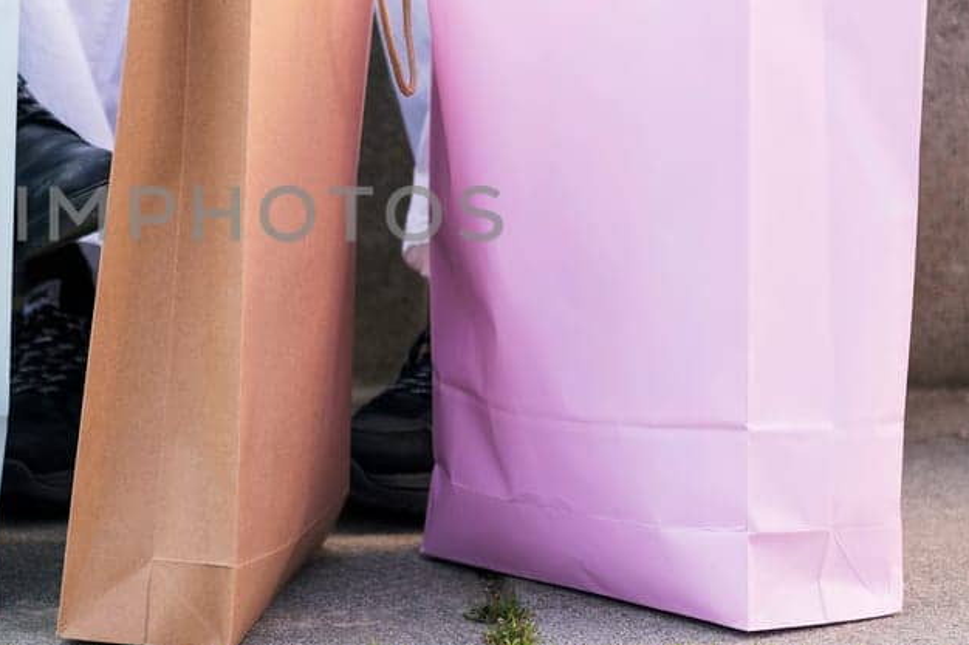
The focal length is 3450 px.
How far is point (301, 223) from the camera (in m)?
1.830
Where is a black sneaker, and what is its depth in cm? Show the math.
Location: (48, 384)
Endpoints: (33, 506), (65, 251)
Size in the image = sqrt((65 - 33)^2 + (506 - 251)^2) = 257 px
Physical size ≈ 16.1 cm
Distance = focal length * physical size / size in the image = 3450 * 16.1 / 257 = 216.1 cm
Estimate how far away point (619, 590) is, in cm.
187.9
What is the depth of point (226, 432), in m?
1.773
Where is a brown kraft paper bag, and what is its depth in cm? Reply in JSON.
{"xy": [226, 265], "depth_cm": 178.0}
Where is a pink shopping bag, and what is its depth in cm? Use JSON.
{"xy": [680, 231], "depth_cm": 182.9}
